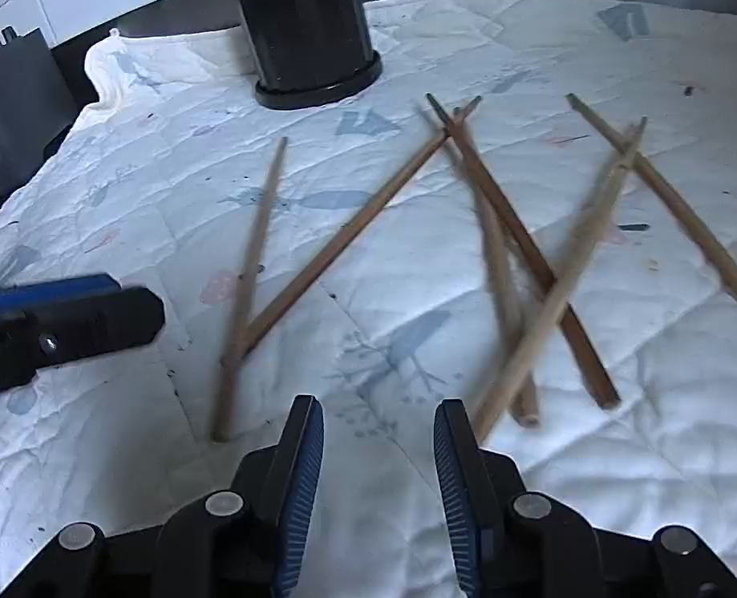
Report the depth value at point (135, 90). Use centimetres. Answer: 51.8
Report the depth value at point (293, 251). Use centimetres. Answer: 24.1
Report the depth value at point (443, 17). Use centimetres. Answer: 40.2
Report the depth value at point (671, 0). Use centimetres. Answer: 33.6
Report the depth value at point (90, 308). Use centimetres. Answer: 12.5
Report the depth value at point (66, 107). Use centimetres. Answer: 50.1
